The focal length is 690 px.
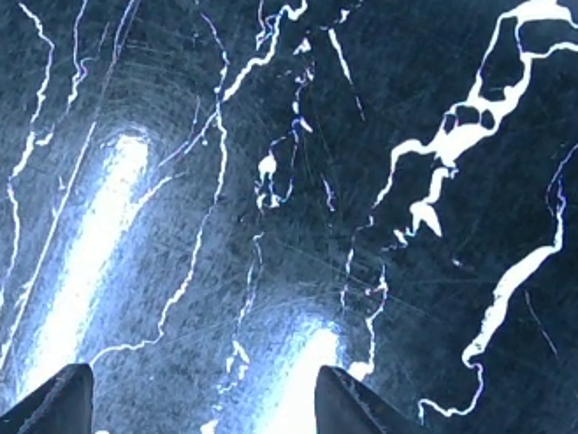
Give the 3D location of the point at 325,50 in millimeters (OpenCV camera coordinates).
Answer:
(12, -56, 243)

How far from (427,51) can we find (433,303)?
84 mm

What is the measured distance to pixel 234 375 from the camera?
0.850 feet

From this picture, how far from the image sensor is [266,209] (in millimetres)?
252

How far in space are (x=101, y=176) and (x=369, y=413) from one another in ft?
0.581

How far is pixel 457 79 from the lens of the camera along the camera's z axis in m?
0.238

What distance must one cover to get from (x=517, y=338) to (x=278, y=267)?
0.281ft

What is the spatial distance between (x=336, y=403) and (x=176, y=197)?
144 mm

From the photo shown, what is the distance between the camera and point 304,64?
0.245m

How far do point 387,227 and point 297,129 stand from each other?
46 mm

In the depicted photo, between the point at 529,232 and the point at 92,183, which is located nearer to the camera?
the point at 529,232

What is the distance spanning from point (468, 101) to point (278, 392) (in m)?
0.122

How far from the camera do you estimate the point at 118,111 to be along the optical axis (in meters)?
0.257

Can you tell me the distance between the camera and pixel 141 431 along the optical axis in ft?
0.876

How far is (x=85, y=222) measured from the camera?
0.263m

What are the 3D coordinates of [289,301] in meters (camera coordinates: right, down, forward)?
(0.000, 0.031, 0.253)

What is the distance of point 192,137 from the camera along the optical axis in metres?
0.253

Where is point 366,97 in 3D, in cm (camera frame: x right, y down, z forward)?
(2.5, -4.0, 24.3)

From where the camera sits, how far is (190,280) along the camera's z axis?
0.258 m

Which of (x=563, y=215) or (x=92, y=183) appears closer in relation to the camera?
(x=563, y=215)
